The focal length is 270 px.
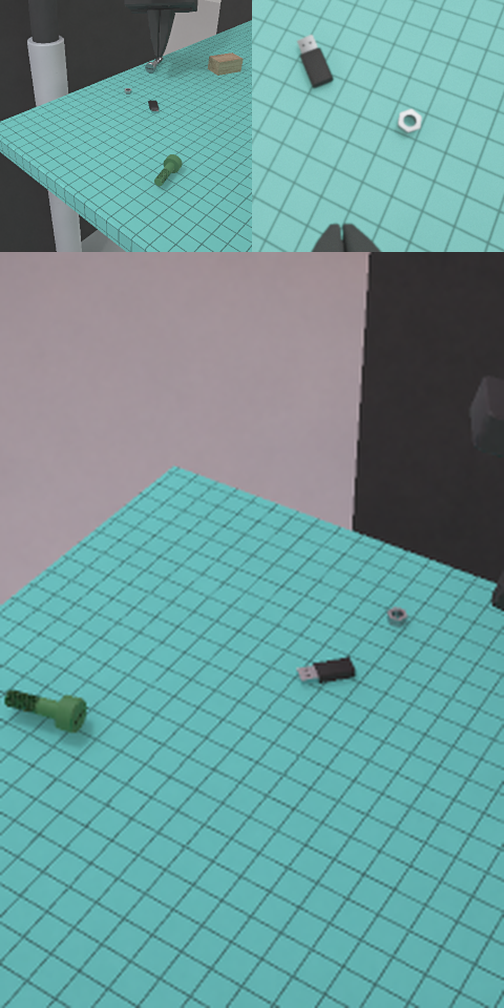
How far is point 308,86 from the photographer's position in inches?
7.30

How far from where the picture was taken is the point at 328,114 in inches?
7.14

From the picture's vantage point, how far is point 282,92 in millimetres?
182

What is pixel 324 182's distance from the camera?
170 millimetres

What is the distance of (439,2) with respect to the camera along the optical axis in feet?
0.69

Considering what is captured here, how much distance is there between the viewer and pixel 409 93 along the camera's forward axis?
0.625 ft
